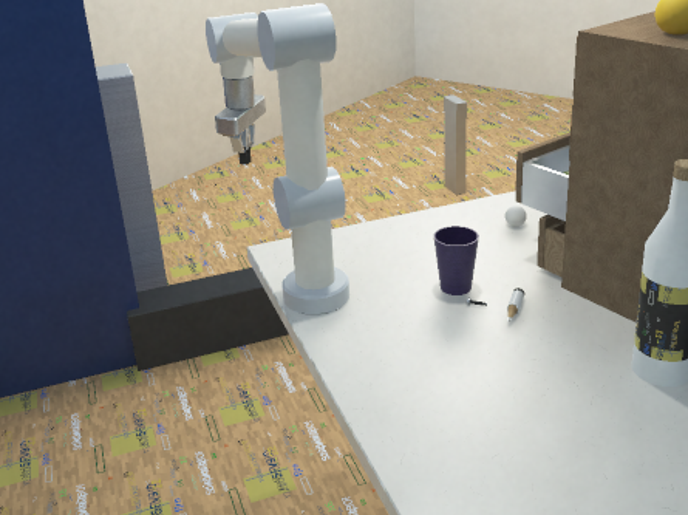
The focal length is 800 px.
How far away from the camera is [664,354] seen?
1.049 m

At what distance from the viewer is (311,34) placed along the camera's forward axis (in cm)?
108.0

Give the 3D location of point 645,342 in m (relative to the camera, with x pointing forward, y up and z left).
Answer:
(1.060, -0.111, -0.395)

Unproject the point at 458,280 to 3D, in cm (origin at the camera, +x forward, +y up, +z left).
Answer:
(128.4, -3.6, -18.3)

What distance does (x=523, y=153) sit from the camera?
1293 mm

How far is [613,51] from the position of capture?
1.076m

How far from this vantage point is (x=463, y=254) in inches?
49.45

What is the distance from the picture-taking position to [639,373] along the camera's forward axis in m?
1.088

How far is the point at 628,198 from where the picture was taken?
44.84 inches

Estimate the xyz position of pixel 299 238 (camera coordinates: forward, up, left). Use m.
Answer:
(1.236, 0.029, 0.070)

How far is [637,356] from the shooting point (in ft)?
3.554

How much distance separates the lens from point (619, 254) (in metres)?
1.187
